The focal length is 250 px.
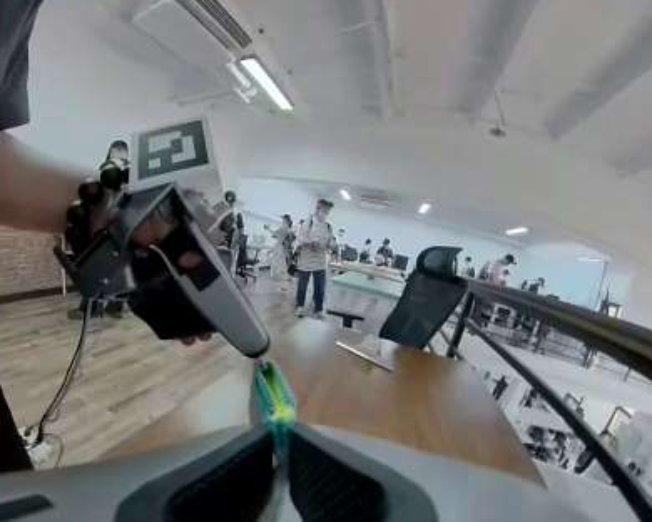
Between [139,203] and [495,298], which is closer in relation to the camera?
[139,203]

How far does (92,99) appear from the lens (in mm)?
1960

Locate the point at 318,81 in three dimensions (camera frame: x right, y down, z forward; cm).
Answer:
(-2.6, -269.3, 346.5)

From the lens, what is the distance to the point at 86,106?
1912 mm

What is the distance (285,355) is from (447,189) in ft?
14.156

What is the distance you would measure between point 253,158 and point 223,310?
5.201m

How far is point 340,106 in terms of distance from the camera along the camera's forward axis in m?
4.108

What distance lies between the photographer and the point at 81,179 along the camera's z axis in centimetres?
14.0

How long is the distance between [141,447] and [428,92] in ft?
15.092

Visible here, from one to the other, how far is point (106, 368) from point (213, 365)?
0.814 meters

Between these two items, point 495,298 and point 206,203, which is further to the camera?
point 495,298

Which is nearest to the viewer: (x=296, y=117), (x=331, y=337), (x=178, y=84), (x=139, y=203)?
(x=139, y=203)

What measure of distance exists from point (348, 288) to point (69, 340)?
8.235ft

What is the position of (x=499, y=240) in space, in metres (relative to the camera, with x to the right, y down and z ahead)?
(3.305, -0.467, 4.521)

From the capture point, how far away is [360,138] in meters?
4.251

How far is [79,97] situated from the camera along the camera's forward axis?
1804mm

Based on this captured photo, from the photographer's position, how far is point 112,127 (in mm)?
2306

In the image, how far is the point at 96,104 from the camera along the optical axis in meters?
2.021

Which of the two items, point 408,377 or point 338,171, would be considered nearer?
point 408,377

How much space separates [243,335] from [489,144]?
4965 mm

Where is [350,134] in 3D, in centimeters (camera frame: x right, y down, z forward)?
(46.0, -218.4, 427.2)

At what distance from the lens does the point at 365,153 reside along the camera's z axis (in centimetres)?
428.0

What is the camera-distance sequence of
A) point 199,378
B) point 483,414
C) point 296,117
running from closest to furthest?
point 483,414
point 199,378
point 296,117
